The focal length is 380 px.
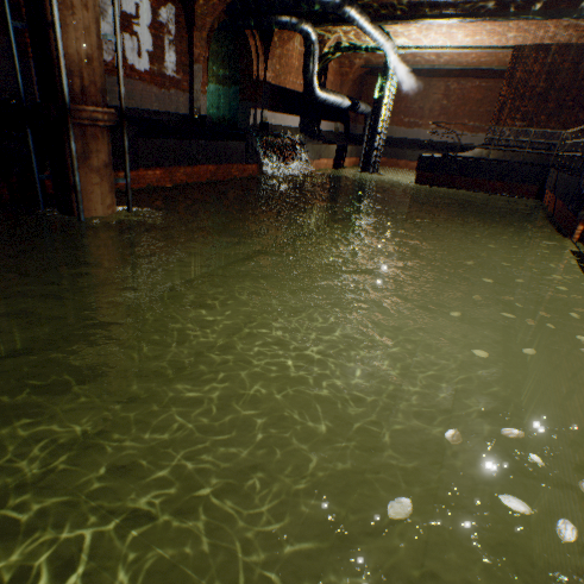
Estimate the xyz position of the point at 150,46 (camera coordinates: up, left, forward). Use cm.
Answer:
(736, 435, 1191)

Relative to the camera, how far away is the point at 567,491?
4796mm

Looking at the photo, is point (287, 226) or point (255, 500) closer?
point (255, 500)

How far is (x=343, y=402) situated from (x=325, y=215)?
1581 cm

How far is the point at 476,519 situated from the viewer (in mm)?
5893

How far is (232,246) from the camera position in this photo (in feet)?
48.2

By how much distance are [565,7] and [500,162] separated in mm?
5681

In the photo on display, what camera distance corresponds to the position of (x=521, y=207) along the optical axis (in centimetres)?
1728

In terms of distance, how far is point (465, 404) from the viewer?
29.2 ft

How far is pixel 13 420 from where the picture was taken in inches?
263

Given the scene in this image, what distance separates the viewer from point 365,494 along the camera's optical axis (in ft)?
21.4

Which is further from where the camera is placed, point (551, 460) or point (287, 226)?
point (287, 226)

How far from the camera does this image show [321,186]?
21441mm

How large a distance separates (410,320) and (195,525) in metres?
10.6

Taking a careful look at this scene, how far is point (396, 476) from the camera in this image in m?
6.96

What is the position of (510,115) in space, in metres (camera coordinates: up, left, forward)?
(7.64, -9.55, 18.50)

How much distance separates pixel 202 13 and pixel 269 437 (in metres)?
13.3

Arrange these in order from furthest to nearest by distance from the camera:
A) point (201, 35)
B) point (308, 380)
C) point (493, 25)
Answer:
point (493, 25), point (201, 35), point (308, 380)

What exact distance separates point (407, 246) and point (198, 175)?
11652 millimetres

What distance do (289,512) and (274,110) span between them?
18127 mm

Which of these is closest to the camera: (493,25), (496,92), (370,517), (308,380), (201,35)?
(370,517)

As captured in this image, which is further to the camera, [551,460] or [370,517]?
[370,517]

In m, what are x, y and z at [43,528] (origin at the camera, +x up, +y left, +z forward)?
(-3.64, 3.82, 5.24)
